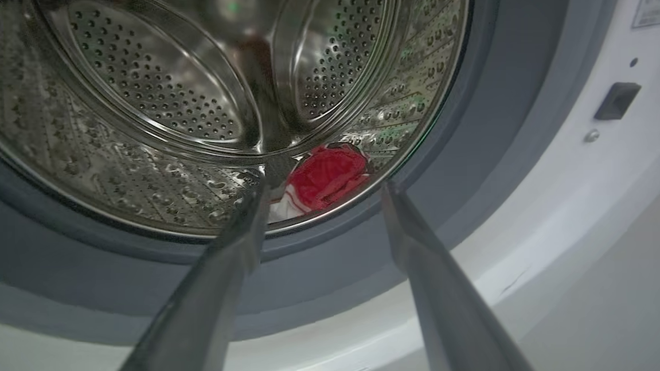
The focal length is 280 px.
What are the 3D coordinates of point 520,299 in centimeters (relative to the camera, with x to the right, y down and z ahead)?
(17.6, 10.5, 26.0)

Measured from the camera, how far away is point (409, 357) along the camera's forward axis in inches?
10.39

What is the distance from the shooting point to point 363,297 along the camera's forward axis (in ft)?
0.72

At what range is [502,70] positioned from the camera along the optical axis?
0.15 meters

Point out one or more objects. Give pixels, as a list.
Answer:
- drum (149, 78)

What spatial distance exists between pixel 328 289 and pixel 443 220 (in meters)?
0.09

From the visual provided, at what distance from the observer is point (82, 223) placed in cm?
20.0

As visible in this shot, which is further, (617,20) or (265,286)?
(265,286)

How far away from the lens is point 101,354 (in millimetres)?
187

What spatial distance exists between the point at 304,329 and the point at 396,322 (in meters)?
0.08

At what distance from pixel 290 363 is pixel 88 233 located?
0.632ft

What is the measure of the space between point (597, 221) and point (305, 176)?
0.28 metres

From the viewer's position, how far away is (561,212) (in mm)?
206

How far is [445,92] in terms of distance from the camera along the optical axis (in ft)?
0.65

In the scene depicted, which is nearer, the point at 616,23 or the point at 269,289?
the point at 616,23

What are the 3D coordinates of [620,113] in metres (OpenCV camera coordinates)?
(0.181, -0.045, 0.165)

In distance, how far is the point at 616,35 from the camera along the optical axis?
0.13 m

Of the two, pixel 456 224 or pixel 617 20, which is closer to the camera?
pixel 617 20
